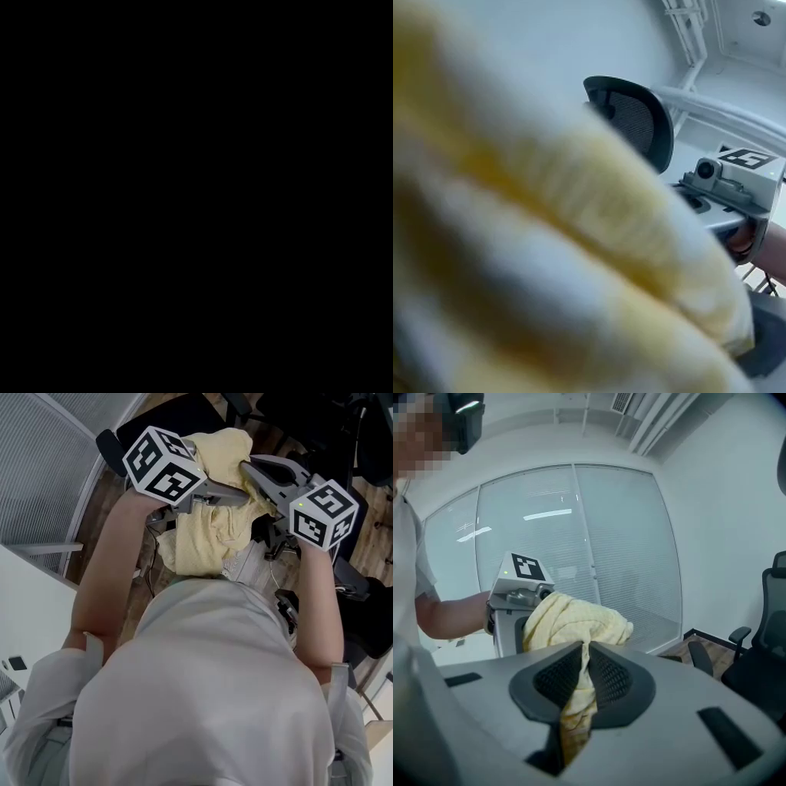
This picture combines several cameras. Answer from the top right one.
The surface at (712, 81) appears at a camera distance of 1.67 m.
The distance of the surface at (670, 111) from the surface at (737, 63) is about 1.34 m.
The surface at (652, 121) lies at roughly 0.31 m from the camera.
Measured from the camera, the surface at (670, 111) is 2.15 m away.
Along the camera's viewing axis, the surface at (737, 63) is 1.41 m out.
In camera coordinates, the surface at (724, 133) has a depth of 1.72 m.
